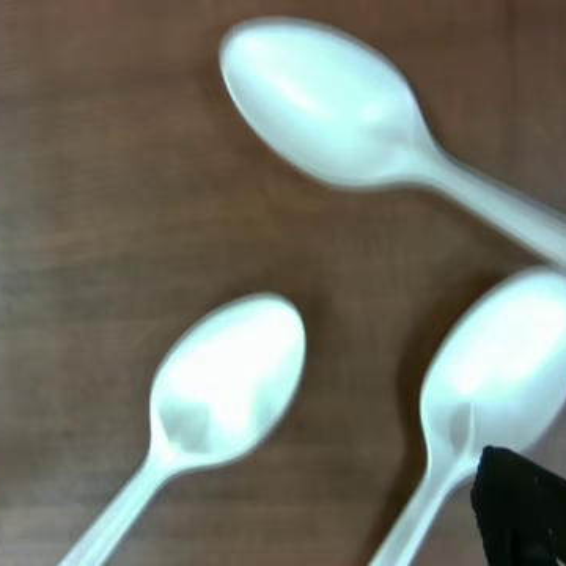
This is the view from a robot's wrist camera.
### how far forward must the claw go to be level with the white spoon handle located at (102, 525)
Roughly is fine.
around 5 cm

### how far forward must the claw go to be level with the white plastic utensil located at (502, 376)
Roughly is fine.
around 5 cm

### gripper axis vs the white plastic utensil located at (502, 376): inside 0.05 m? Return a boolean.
false

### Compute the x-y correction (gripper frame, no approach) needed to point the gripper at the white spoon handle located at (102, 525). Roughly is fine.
4 cm left; 8 cm down

